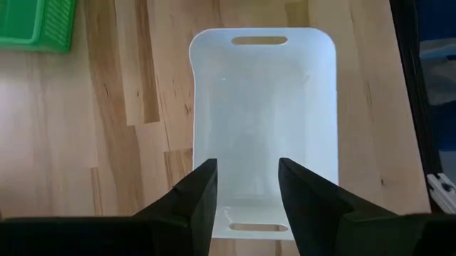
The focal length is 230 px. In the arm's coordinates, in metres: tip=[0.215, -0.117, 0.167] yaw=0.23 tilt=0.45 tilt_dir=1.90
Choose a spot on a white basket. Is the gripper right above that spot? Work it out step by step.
White basket: at (266, 94)
Spot straight below the gripper: (246, 158)
Gap right in the image ≈ 0.029 m
Gap up in the image ≈ 0.083 m
Image right, in the arm's axes = (cos(yaw), sin(yaw)) = (cos(0.23), sin(0.23)) = (0.974, 0.228)
Image up, in the arm's axes = (-sin(yaw), cos(yaw)) = (-0.228, 0.974)
Move = gap right × image right + gap up × image up = 0.029 × (0.974, 0.228) + 0.083 × (-0.228, 0.974) = (0.009, 0.087) m
New position = tip + move = (0.215, -0.117) + (0.009, 0.087) = (0.224, -0.030) m
Distance to move = √(0.009² + 0.087²) = 0.087 m
Lined up (within 0.02 m)? 0.087 ≥ 0.02, so no
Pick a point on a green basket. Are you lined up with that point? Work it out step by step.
Green basket: at (45, 36)
Spot straight below the gripper: (246, 158)
Gap right in the image ≈ -0.232 m
Gap up in the image ≈ 0.145 m
Image right, in the arm's axes = (cos(yaw), sin(yaw)) = (cos(0.23), sin(0.23)) = (0.974, 0.228)
Image up, in the arm's axes = (-sin(yaw), cos(yaw)) = (-0.228, 0.974)
Move = gap right × image right + gap up × image up = -0.232 × (0.974, 0.228) + 0.145 × (-0.228, 0.974) = (-0.259, 0.088) m
New position = tip + move = (0.215, -0.117) + (-0.259, 0.088) = (-0.044, -0.029) m
Distance to move = √((-0.259)² + 0.088²) = 0.274 m
Lined up (within 0.02 m)? 0.274 ≥ 0.02, so no
